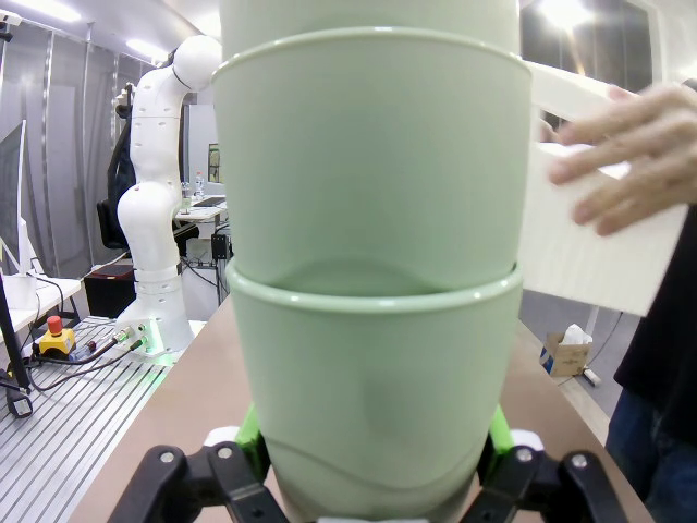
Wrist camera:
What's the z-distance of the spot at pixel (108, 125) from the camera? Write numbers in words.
Three hundred forty-four centimetres

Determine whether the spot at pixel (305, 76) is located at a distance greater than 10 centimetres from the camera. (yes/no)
No

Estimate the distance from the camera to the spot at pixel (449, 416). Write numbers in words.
Eight centimetres

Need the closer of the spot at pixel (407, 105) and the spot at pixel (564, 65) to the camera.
The spot at pixel (407, 105)

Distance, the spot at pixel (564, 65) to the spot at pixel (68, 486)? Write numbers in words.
Five hundred eighty-eight centimetres

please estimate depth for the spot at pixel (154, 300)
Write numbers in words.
Eighty-two centimetres

